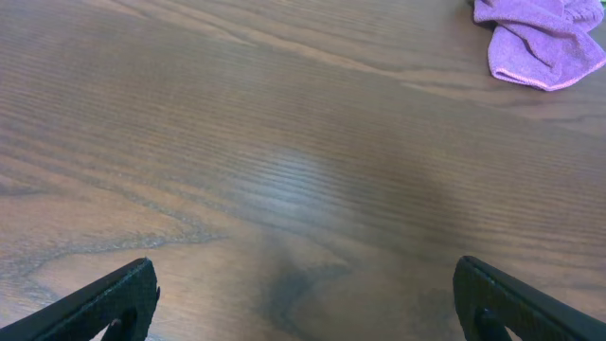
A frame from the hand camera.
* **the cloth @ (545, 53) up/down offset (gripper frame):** up: 2 in
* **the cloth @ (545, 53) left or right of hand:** right
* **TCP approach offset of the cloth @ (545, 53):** 11 in
